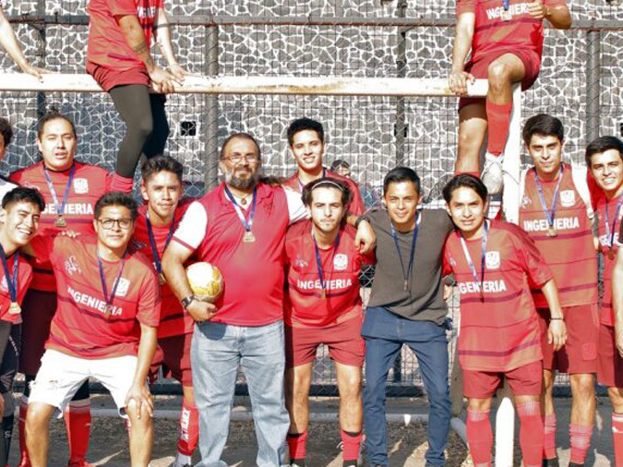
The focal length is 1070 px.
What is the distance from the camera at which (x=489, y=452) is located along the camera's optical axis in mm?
5786

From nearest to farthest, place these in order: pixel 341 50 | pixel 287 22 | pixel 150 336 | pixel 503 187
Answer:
pixel 150 336, pixel 503 187, pixel 287 22, pixel 341 50

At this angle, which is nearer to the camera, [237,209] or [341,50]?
[237,209]

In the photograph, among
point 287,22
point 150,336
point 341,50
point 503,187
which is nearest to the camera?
point 150,336

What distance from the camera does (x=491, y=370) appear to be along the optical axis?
5660mm

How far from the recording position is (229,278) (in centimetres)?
559

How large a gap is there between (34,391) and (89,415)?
710mm

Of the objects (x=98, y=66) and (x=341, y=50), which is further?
(x=341, y=50)

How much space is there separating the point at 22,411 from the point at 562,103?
41.3ft

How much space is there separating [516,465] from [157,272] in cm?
254

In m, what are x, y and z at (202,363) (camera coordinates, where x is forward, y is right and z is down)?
(5.65, -0.58, 0.69)

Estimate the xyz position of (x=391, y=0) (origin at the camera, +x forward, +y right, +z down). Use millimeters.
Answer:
(18488, 1355, -3971)

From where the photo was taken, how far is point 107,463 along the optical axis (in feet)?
20.9

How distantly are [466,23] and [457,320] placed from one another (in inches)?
246

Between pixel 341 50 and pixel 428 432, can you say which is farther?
pixel 341 50

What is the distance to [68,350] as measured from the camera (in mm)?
5412

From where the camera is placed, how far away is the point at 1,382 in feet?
18.0

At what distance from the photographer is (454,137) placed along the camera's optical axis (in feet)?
38.9

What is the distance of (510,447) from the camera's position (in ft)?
19.7

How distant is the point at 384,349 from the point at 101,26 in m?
2.50

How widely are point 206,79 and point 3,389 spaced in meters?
2.20

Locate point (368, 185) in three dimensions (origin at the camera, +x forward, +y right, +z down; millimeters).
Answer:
(10492, 548, -461)

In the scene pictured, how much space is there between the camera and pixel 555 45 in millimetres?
18593
